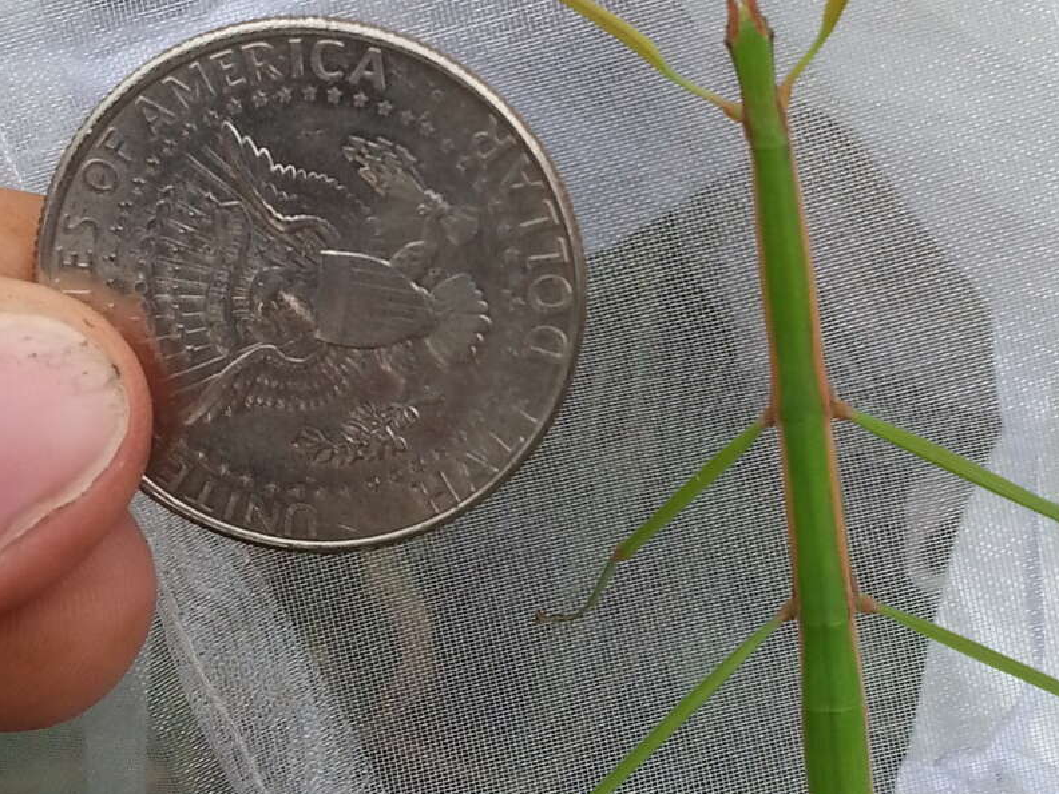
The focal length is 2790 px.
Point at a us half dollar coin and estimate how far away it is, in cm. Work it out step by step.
Position in the image: (325, 278)
Opposite edges: (150, 64), (495, 487)
Apparent size = √((495 − 150)² + (487 − 64)²) = 546 px
Real size ≈ 3.1 cm
Depth = focal length × real size / apparent size = 2790 × 3.1 / 546 = 15.8 cm
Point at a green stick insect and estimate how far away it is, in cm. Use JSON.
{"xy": [790, 306], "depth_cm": 16.0}
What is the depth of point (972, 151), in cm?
17.3
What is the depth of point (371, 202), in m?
0.156
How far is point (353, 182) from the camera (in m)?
0.155
